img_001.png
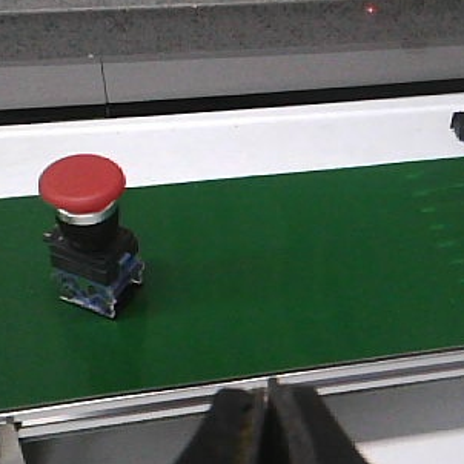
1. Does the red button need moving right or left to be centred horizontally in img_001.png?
right
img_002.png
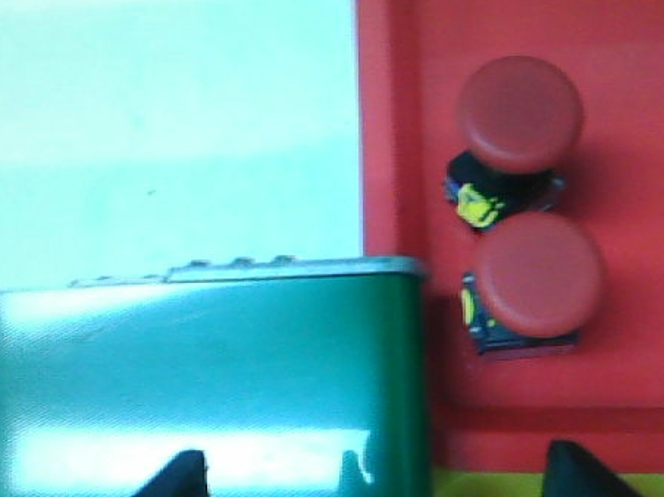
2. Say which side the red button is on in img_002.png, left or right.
right
